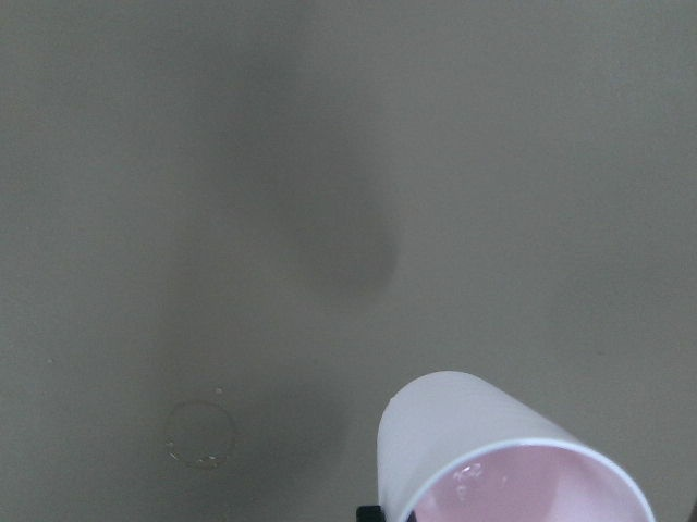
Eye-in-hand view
Operator: What depth does the camera see point <124, 463> at?
Robot: 31.6 cm
Operator: Which is at a greater distance from the camera, point <668, 476> or point <512, 408>?
Robot: point <668, 476>
Operator: i need the depth for point <492, 162>
Robot: 29.2 cm
Operator: Find the distance between point <245, 263> and the camera.
Robot: 30.0 cm
Operator: What distance separates point <547, 334> from the camera?
Robot: 30.5 cm
